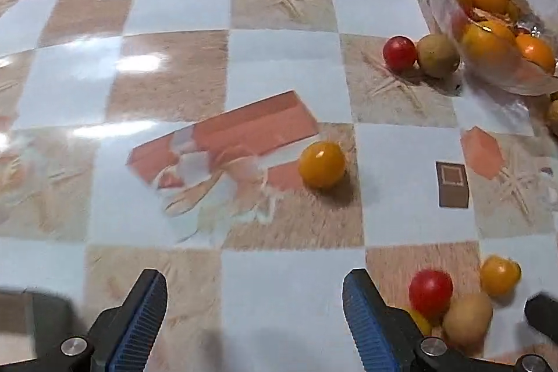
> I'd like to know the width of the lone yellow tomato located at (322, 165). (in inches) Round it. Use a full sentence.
The lone yellow tomato located at (322, 165) has a width of 1 in.
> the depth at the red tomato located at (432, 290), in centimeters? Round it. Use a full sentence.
In camera coordinates, the red tomato located at (432, 290) has a depth of 14 cm.
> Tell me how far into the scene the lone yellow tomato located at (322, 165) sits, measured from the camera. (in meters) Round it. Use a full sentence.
From the viewpoint of this photo, the lone yellow tomato located at (322, 165) is 0.16 m away.
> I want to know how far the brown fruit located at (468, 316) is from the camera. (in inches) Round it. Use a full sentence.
The camera sees the brown fruit located at (468, 316) at a depth of 5 in.
